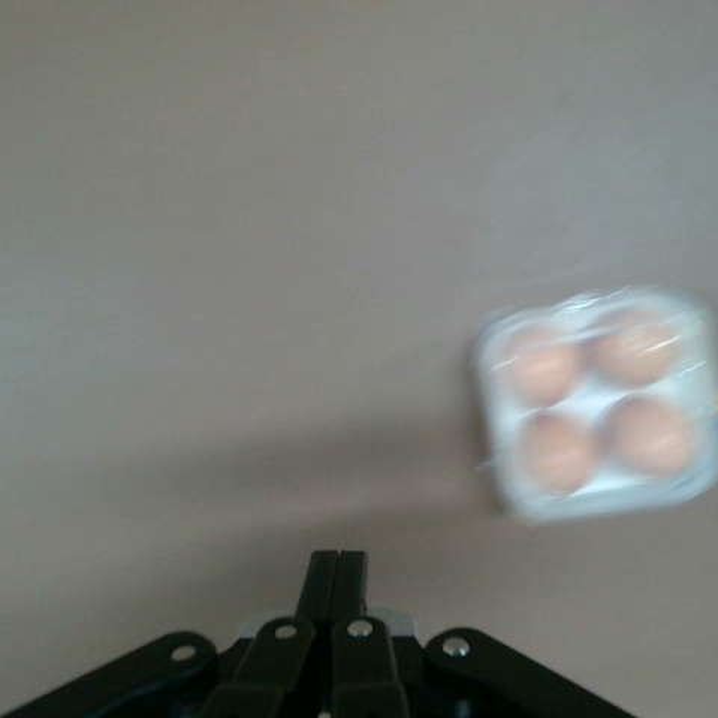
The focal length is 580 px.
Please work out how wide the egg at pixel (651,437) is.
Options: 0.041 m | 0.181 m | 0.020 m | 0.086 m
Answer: 0.041 m
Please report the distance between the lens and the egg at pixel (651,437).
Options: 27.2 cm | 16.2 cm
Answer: 27.2 cm
